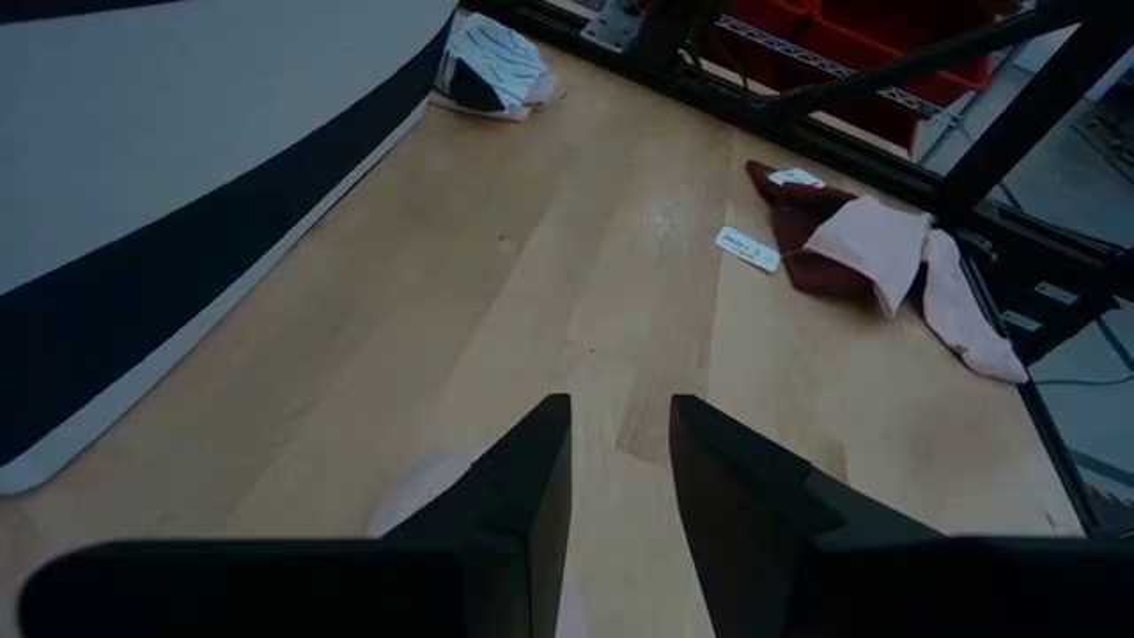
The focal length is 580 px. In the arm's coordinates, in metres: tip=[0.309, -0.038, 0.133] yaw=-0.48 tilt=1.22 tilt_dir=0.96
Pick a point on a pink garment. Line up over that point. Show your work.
Pink garment: at (879, 240)
Spot straight below the gripper: below the image
Offset right in the image ≈ 0.264 m
Offset up in the image ≈ 0.304 m
Image right, in the arm's axes = (cos(yaw), sin(yaw)) = (cos(-0.48), sin(-0.48)) = (0.887, -0.462)
Image up, in the arm's axes = (-sin(yaw), cos(yaw)) = (0.462, 0.887)
Move = offset right * image right + offset up * image up = 0.264 * (0.887, -0.462) + 0.304 * (0.462, 0.887) = (0.375, 0.148) m
Target = tip + move = (0.309, -0.038) + (0.375, 0.148) = (0.684, 0.110) m
Length of the move = sqrt(0.375^2 + 0.148^2) = 0.403 m
Already lined up (within 0.02 m)? 0.403 >= 0.02, so no
